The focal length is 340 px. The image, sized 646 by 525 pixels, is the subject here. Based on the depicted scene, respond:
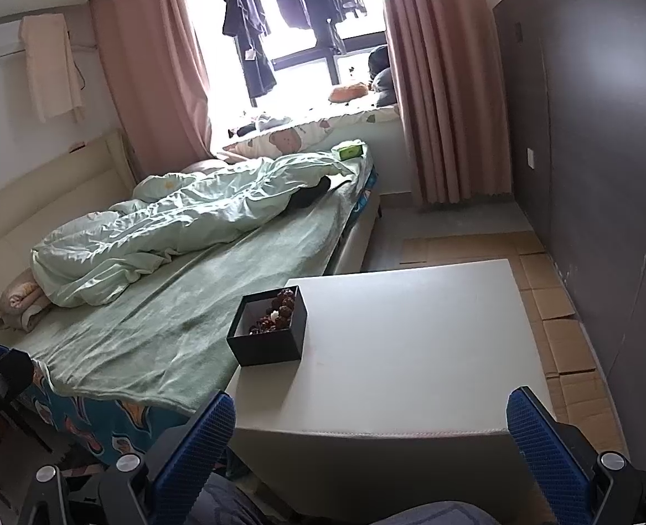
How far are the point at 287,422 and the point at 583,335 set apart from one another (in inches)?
38.30

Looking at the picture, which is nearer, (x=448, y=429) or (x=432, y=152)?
(x=448, y=429)

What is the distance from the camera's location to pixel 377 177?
6.167 ft

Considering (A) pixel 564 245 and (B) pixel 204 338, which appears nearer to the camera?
(B) pixel 204 338

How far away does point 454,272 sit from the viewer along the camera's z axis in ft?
1.893

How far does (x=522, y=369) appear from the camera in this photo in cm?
34.7

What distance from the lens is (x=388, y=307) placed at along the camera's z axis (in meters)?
0.543

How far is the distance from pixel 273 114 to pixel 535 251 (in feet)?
6.689

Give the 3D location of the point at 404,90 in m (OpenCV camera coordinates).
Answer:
(0.404, -0.936, 1.632)

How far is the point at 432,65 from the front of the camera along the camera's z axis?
4.920ft

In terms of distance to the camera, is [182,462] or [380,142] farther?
[380,142]

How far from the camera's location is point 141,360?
1.988 feet

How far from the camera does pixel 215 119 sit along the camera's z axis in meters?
2.158

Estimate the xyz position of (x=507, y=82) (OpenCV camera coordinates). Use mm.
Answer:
(940, -999, 1445)

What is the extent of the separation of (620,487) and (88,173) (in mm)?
2913

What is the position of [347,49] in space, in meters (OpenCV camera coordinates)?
(0.141, -1.817, 2.478)

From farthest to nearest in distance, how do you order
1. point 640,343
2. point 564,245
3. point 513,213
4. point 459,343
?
point 513,213
point 564,245
point 640,343
point 459,343

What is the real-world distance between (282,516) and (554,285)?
119.0 cm

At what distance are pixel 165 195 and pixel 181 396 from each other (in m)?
1.457

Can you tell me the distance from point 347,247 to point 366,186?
0.516 metres

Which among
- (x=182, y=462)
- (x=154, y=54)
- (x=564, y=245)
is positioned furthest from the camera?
(x=154, y=54)

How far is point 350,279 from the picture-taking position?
25.83 inches

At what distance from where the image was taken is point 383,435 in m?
0.333
